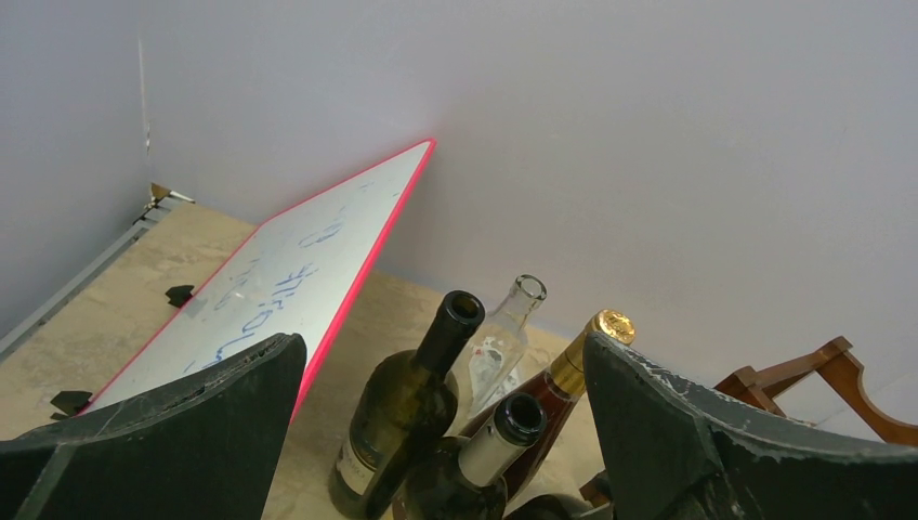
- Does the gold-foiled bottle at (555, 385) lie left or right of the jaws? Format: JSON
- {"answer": "right"}
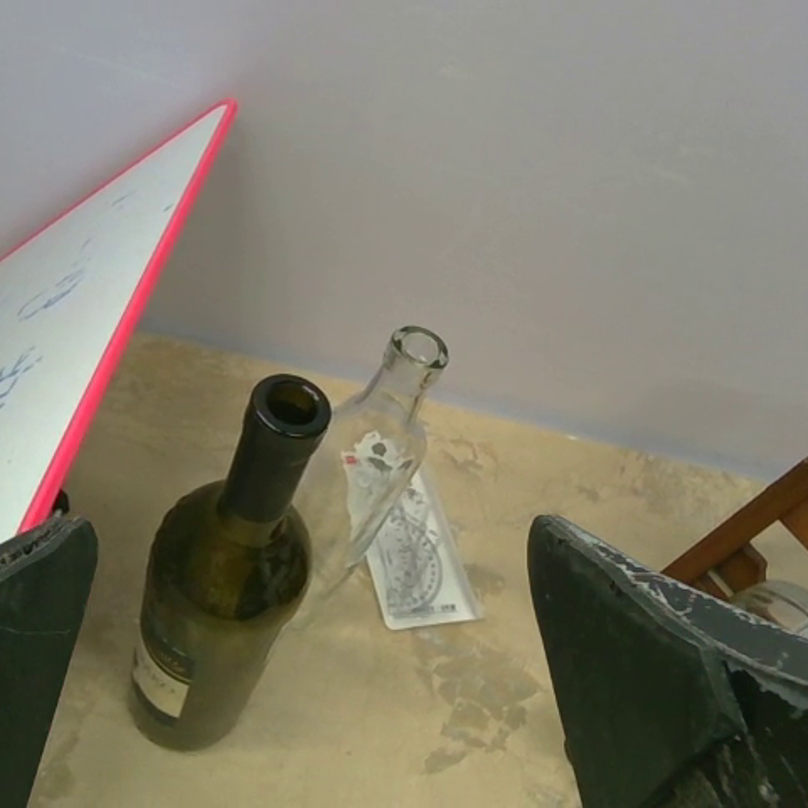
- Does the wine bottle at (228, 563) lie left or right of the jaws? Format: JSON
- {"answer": "left"}
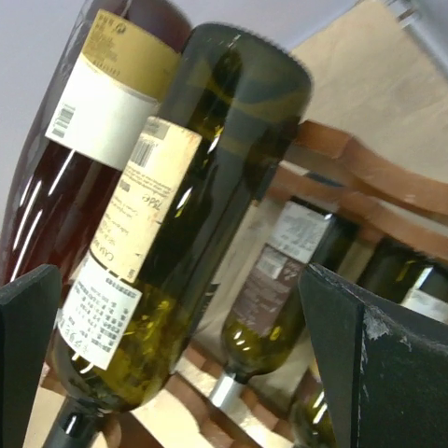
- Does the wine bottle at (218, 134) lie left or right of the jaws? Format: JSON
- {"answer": "right"}
